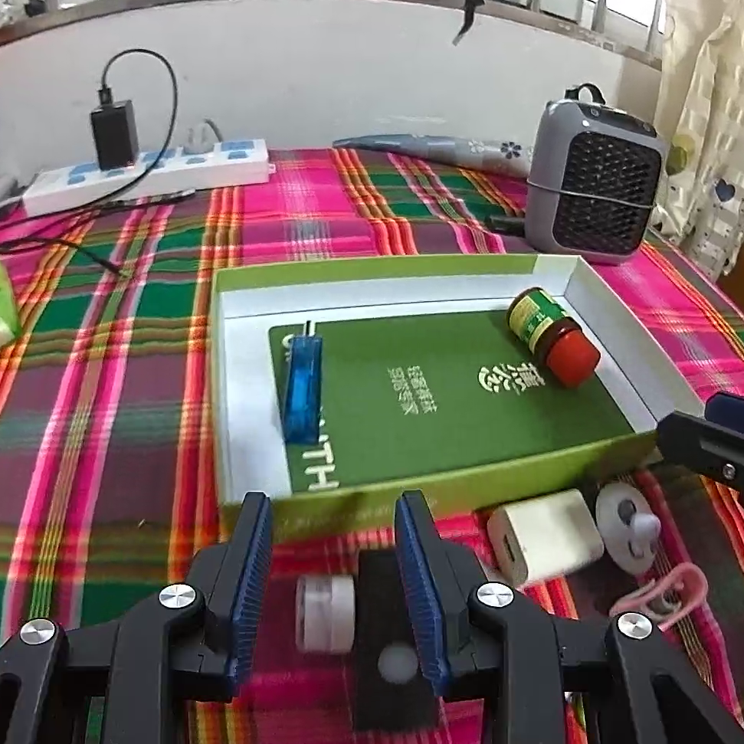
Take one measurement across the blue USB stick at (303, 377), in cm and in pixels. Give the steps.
Physical span ≈ 5.3 cm
Edge pixels: (299, 445), (306, 333)
Span in the image = sqrt((306 - 299)^2 + (445 - 333)^2) = 112 px
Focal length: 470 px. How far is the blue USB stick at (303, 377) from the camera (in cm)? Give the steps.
Distance from the camera = focal length * physical span / span in the image = 470 * 5.3 / 112 = 22.2 cm
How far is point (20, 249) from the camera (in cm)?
34.0
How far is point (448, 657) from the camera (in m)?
0.068
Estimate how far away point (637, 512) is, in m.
0.162
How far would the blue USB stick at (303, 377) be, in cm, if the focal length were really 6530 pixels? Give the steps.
Distance from the camera = focal length * physical span / span in the image = 6530 * 5.3 / 112 = 309.0 cm
